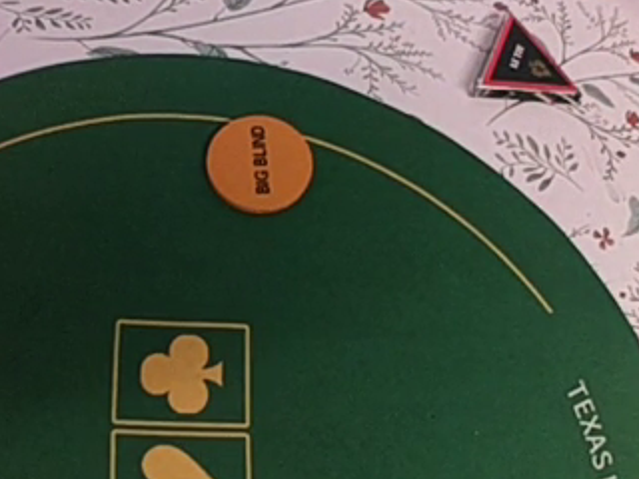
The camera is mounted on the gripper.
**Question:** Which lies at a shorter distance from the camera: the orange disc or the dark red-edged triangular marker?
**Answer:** The orange disc

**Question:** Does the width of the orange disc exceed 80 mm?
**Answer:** No

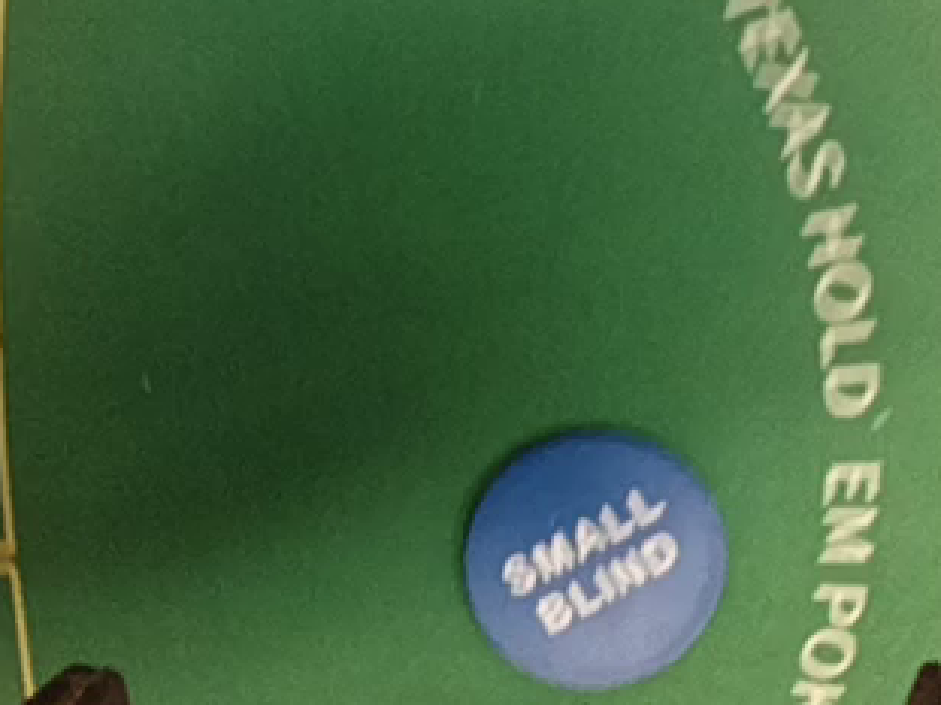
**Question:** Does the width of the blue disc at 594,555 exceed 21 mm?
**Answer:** Yes

